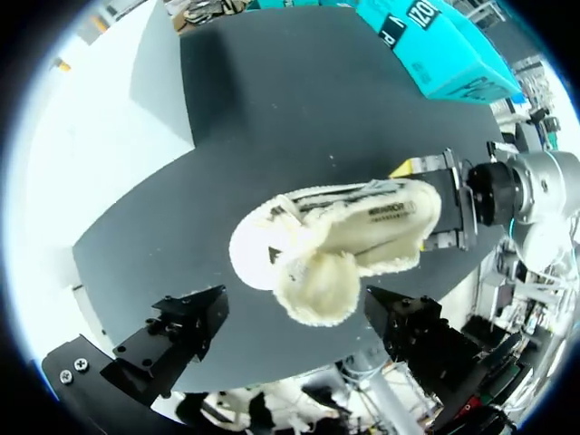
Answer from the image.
**Question:** Is the spot at pixel 442,242 located more distant from the camera compared to the spot at pixel 172,306? Reply YES or NO.
**Answer:** YES

**Question:** What's the camera's distance to the spot at pixel 214,150?
**Answer:** 8.4 inches

**Question:** Tell me the distance from the viewpoint to the spot at pixel 282,74.
**Answer:** 8.5 inches

